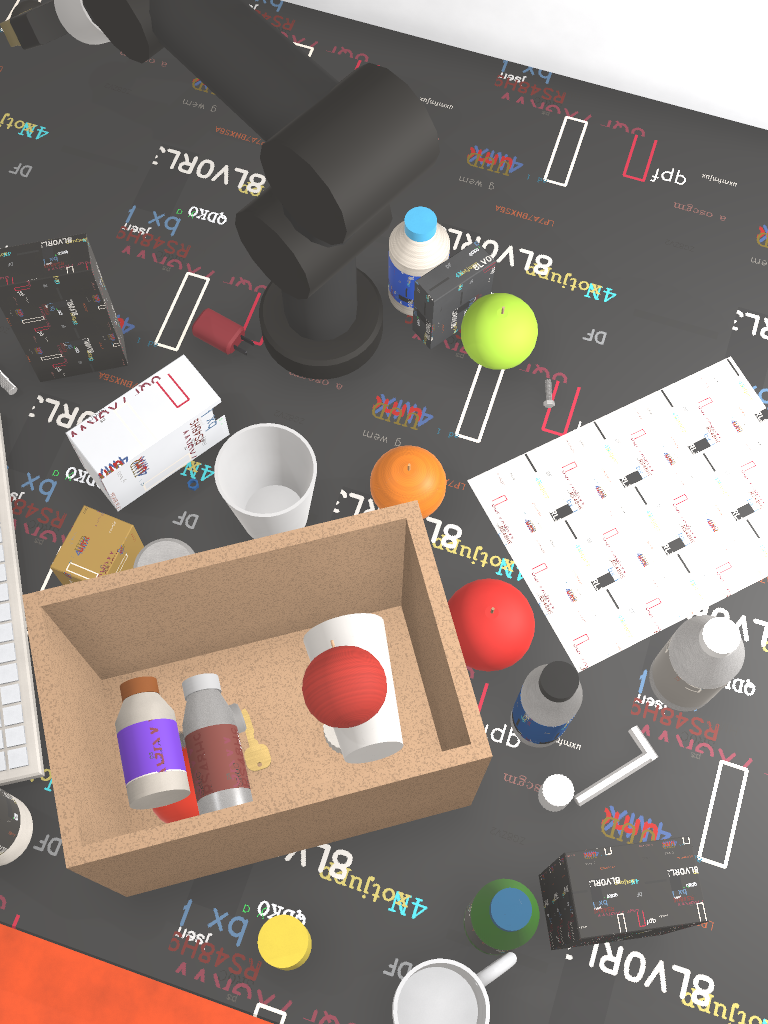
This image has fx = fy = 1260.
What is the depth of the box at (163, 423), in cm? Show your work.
True size ≈ 13.3 cm
Edge pixels: (89, 473), (213, 391)
Apparent size = sqrt((213 - 89)^2 + (473 - 391)^2) = 149 px
Depth = focal length * true size / apparent size = 1260 * 13.3 / 149 = 112.5 cm
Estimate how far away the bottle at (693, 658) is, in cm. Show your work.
True size ≈ 5.7 cm
Edge pixels: (672, 637), (722, 687)
Apparent size = sqrt((722 - 672)^2 + (687 - 637)^2) = 71 px
Depth = focal length * true size / apparent size = 1260 * 5.7 / 71 = 101.2 cm
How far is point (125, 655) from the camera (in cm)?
107.1
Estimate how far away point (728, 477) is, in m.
1.197
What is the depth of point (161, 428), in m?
1.128
